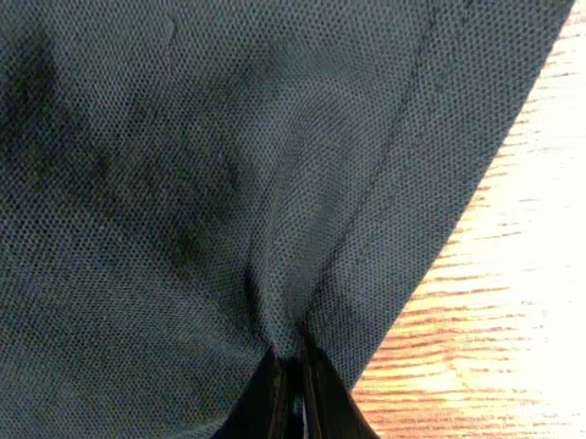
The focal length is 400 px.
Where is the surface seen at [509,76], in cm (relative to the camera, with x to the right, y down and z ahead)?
(4.0, -2.7, 7.2)

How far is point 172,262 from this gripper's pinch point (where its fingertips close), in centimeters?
3.9

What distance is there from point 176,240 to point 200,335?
0.083 ft

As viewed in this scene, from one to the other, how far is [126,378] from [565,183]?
11.5cm

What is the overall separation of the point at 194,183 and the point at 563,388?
97 mm

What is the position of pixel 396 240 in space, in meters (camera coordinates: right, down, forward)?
(0.023, 0.005, 0.086)

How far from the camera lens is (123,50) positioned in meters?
0.084

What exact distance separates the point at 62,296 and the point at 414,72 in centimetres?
9.9

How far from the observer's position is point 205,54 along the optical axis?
81 millimetres

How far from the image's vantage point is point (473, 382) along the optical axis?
0.093 meters

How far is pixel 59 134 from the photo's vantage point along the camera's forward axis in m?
0.092

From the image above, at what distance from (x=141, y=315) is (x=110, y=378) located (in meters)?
0.023

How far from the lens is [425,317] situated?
9.1 cm

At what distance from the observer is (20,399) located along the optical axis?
11.2 cm

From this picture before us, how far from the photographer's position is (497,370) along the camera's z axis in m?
0.091

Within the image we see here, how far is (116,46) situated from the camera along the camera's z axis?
0.084m

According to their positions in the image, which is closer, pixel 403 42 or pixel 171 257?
pixel 403 42

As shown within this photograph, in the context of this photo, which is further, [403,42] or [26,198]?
[26,198]

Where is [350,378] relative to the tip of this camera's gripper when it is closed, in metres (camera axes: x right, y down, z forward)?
(0.012, 0.004, 0.002)

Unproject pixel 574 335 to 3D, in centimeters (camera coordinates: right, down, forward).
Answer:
(6.2, 2.6, 8.5)

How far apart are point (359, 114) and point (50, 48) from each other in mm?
69

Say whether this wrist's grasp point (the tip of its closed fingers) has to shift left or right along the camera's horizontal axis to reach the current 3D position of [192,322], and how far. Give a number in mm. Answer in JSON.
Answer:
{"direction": "left", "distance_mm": 27}

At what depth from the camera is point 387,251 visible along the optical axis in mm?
87
